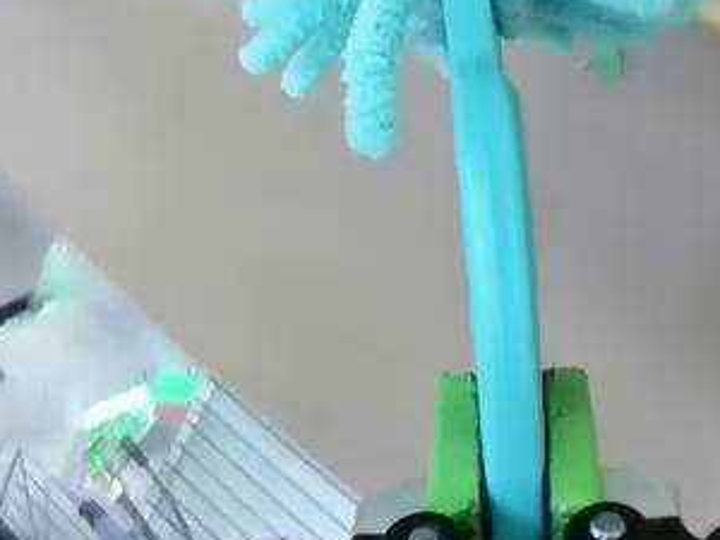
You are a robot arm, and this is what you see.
point 198,39 depth estimate: 24.0 inches
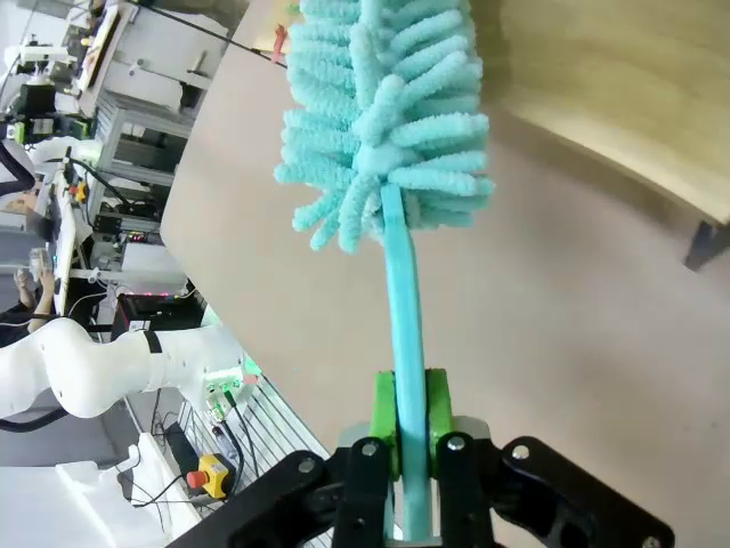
point 152,347 depth estimate: 26.0 inches
